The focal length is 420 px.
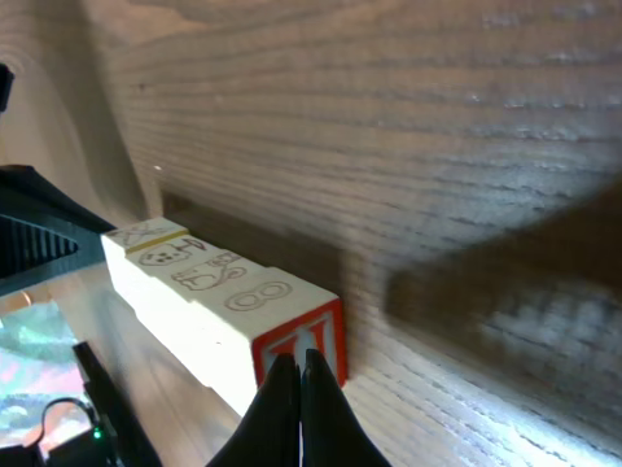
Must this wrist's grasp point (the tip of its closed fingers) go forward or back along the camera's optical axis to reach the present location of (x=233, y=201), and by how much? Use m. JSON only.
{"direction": "forward", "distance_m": 0.047}

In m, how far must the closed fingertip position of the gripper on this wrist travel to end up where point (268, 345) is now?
0.01

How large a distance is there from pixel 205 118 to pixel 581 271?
0.380ft

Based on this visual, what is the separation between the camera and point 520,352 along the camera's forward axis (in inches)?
3.04

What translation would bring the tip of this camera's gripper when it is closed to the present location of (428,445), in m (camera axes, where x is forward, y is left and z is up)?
(0.008, -0.033, -0.017)

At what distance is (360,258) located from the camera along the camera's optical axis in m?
0.10

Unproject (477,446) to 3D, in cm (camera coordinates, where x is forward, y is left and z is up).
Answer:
(9.2, -3.6, -4.6)

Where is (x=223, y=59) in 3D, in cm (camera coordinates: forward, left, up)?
(12.2, 2.6, 5.1)

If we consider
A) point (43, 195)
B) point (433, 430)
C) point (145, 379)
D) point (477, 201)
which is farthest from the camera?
point (145, 379)

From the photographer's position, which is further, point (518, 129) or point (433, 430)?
point (433, 430)

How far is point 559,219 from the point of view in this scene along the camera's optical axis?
0.07 meters

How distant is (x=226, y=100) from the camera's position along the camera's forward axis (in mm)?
127

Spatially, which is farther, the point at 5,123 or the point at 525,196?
the point at 5,123

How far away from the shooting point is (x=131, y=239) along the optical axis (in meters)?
0.17

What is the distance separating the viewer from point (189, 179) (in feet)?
0.54

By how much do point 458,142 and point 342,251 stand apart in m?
0.04

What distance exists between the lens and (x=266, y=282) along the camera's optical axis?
12.5 centimetres

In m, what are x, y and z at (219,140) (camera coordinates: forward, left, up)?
(0.137, 0.030, 0.030)

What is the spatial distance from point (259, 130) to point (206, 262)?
2.04 inches

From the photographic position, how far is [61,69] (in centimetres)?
26.9

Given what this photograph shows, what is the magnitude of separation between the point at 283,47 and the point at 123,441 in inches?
19.26

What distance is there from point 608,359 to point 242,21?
0.354ft

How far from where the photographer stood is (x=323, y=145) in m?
0.10

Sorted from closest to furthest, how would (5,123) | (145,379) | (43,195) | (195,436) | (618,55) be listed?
1. (618,55)
2. (43,195)
3. (195,436)
4. (145,379)
5. (5,123)

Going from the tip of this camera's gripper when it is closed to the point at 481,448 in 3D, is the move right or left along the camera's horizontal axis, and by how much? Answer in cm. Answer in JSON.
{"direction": "right", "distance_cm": 4.1}
